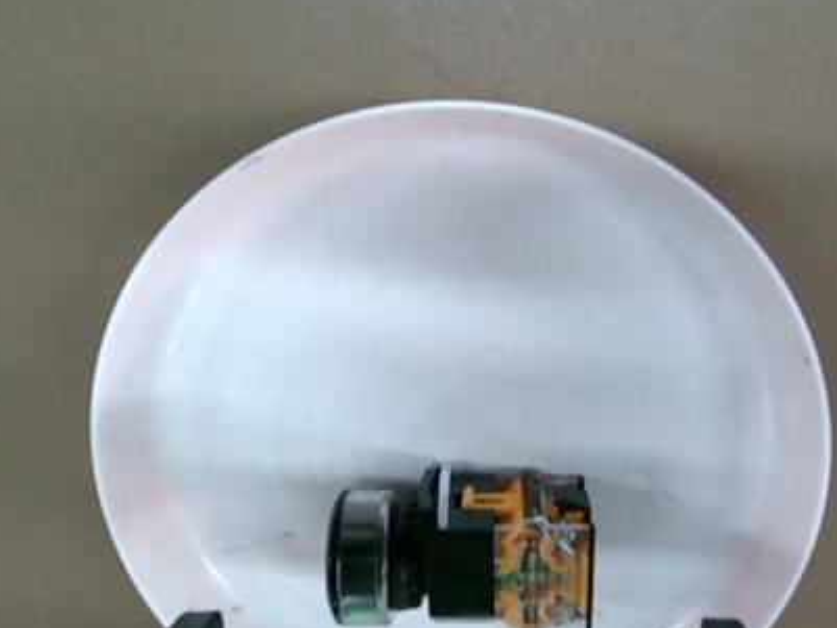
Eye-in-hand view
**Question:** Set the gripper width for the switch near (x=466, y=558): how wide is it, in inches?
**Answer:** approx. 1.5 inches

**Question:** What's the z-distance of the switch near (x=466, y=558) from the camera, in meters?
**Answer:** approx. 0.198 meters

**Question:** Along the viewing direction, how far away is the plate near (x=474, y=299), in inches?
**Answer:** approx. 8.1 inches

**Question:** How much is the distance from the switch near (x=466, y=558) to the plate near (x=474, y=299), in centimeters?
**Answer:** approx. 6.4 centimeters

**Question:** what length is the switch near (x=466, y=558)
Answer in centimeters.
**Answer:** approx. 6.6 centimeters

